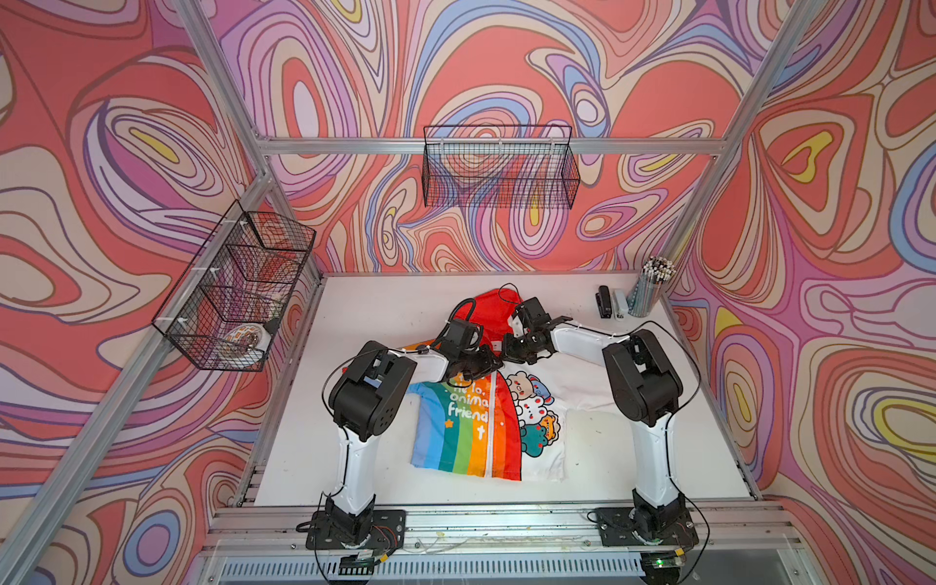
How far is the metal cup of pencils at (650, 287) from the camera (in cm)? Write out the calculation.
Physical span ≈ 19.8 cm
Endpoints: (639, 317), (662, 257)
Span in the image = √((662 − 639)² + (317 − 257)²) = 64 px
Focal length ≈ 360 px
Depth = focal length × physical span ÷ span in the image = 360 × 19.8 ÷ 64 = 111.4 cm
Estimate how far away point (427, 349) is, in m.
0.703
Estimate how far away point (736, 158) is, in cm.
90.3
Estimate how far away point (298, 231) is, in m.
0.873
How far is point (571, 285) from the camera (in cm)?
119.6
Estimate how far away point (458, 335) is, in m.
0.817
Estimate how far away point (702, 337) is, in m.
1.040
